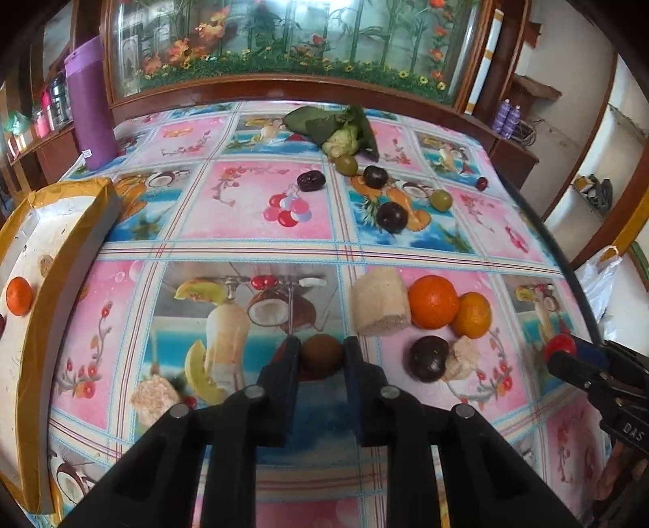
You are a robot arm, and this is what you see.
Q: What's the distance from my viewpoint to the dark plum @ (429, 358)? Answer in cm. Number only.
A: 12.3
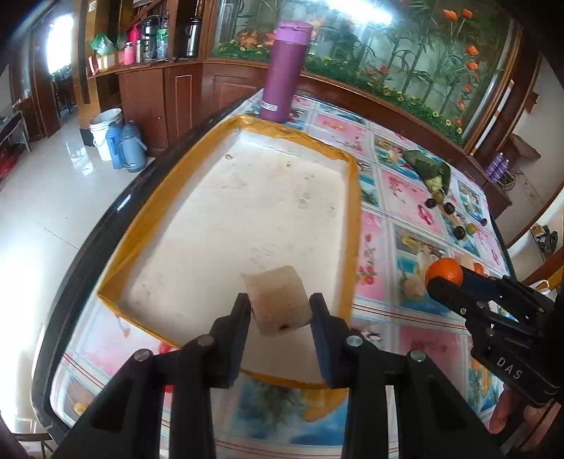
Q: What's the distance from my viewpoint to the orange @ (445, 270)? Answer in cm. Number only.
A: 13.5
